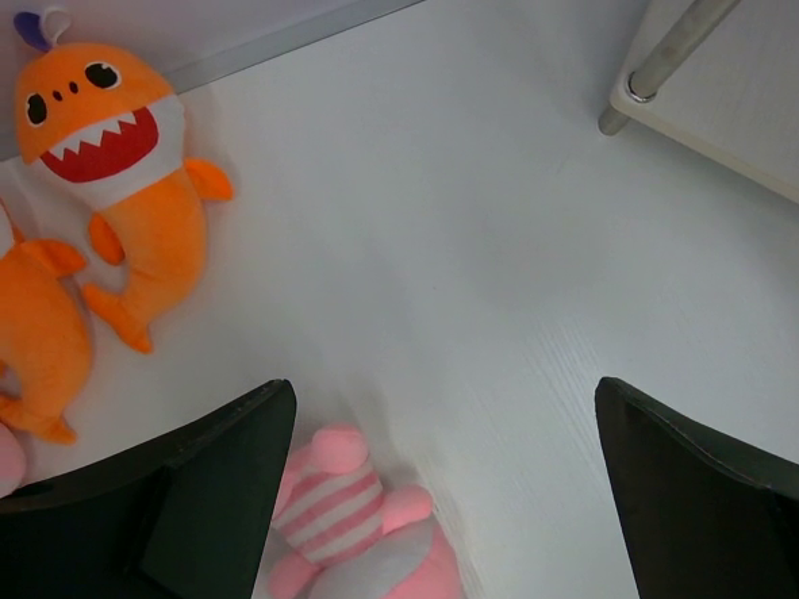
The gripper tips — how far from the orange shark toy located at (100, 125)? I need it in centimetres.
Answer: Distance is 35.7 cm.
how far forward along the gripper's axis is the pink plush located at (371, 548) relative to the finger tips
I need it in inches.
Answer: Roughly 1.5 in.
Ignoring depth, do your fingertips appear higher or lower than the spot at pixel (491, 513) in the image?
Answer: The fingertips are higher in the image.
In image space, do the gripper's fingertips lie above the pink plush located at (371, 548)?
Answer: Yes.
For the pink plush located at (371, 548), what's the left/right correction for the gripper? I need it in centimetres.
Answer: Close to 5.0 cm left.
